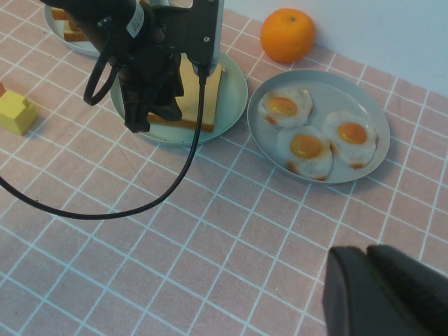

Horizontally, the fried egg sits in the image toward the right.
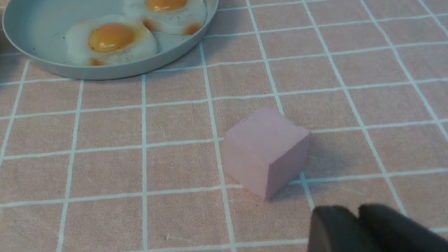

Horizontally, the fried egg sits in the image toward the left.
